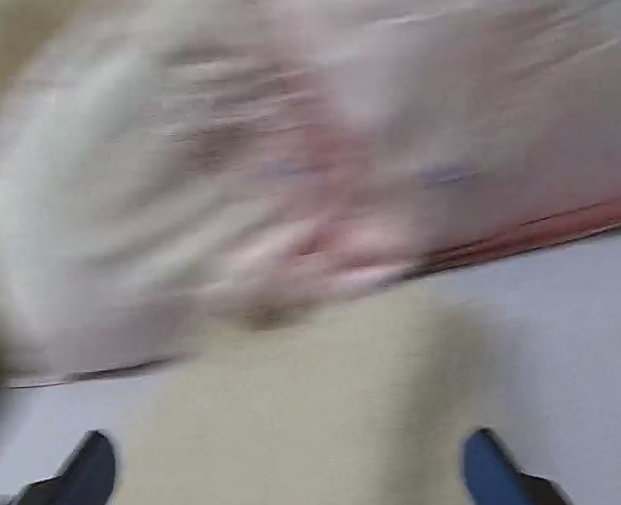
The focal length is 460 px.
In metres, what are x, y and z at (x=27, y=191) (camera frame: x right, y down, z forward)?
(-0.314, -0.080, 0.441)

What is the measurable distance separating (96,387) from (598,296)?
0.53 meters

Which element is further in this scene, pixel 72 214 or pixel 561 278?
pixel 72 214

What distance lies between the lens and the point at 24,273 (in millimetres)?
473

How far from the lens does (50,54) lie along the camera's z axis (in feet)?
1.69

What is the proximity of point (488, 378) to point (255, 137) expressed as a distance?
0.23m

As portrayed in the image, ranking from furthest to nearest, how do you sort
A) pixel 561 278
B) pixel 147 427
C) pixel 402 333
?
pixel 147 427 → pixel 402 333 → pixel 561 278

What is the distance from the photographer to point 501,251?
0.918 feet

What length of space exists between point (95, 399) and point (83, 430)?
0.05 m

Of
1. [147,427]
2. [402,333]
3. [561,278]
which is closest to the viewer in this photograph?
[561,278]

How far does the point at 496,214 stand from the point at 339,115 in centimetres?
13.3

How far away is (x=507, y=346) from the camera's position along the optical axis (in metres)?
0.22

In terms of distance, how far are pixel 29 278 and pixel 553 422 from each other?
0.54 metres

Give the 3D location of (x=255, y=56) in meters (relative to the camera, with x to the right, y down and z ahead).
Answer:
(-0.038, -0.148, 0.318)

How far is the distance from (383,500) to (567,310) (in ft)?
0.44

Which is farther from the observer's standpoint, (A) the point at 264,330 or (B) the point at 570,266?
(A) the point at 264,330

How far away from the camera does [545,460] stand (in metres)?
0.16

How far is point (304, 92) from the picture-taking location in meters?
0.33

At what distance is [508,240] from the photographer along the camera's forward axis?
11.36 inches

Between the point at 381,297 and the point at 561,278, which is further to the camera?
the point at 381,297

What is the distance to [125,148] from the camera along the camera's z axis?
0.36m

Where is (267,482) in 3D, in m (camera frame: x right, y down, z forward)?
(-0.024, 0.131, 0.238)

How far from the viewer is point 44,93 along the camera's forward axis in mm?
411
